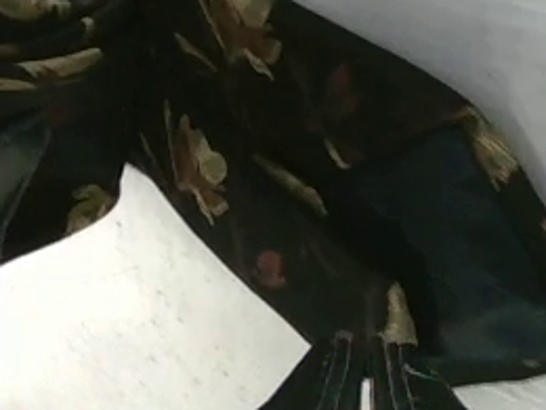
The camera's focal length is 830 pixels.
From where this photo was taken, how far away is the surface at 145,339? ~302 millimetres.
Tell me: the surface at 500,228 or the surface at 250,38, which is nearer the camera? The surface at 500,228.
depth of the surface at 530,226 ~153 millimetres.
